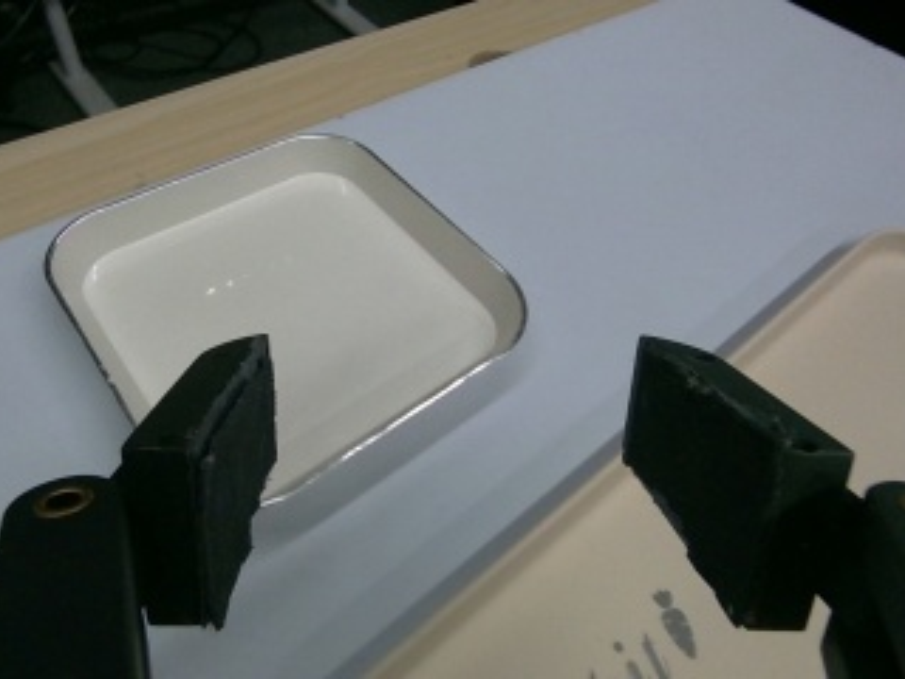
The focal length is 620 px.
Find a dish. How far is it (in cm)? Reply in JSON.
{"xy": [281, 284], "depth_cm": 27.1}
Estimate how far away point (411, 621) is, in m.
0.194
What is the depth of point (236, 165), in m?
0.291
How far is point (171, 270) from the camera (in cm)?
27.0
